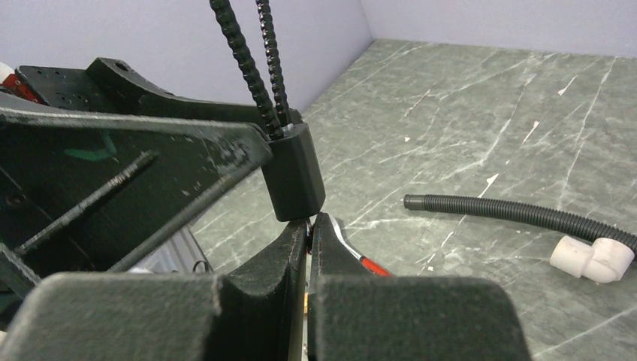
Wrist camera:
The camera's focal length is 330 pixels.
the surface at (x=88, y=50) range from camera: 559 mm.
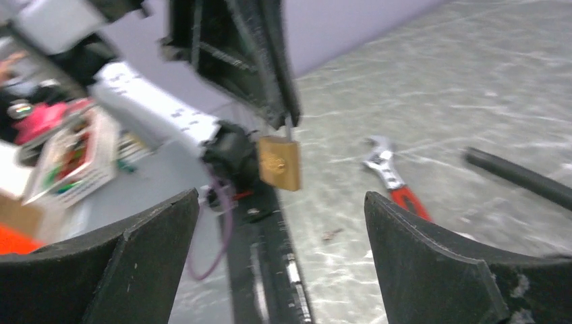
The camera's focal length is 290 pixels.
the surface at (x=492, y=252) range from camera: 73 mm.
